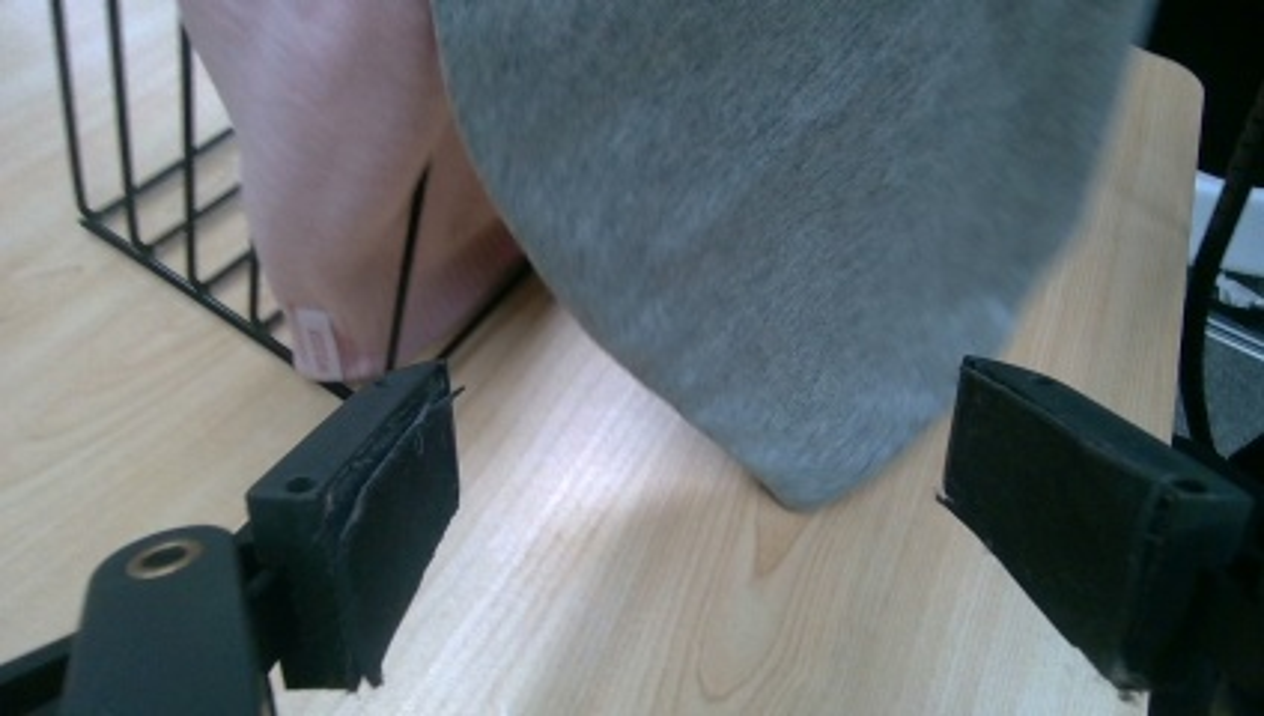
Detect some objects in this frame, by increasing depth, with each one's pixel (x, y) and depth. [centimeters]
pink cloth: [338, 108], 14.6 cm
black wire basket: [150, 144], 28.8 cm

